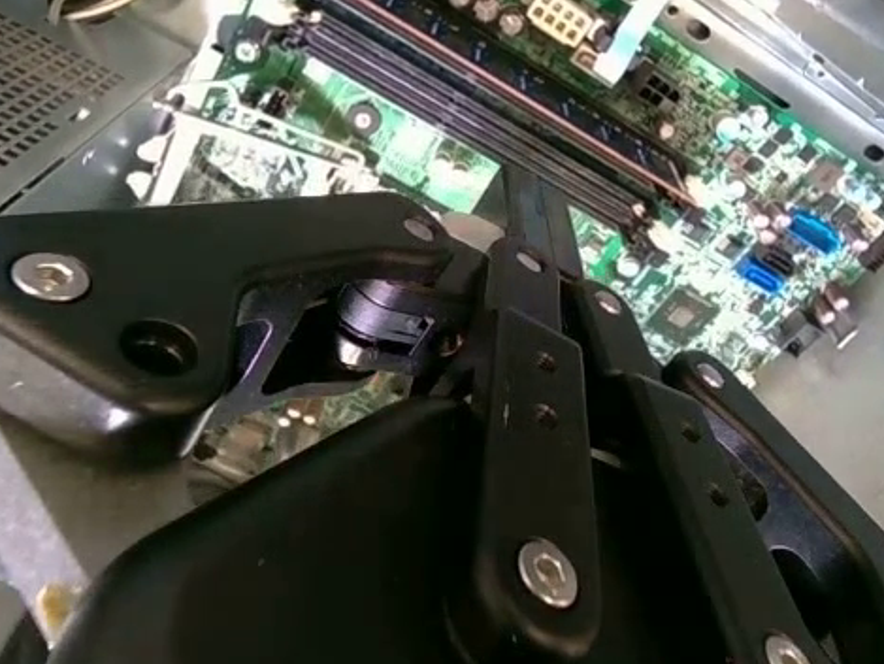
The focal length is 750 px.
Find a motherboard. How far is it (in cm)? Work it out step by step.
Location: (698, 248)
Edge pixels: (250, 8), (854, 330)
Apparent size = √((854 − 250)² + (330 − 8)²) = 684 px
Actual size ≈ 24.6 cm
Distance = focal length × actual size / apparent size = 750 × 24.6 / 684 = 27.0 cm
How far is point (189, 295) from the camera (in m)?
0.076
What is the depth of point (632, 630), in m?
0.067
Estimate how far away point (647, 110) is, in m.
0.257
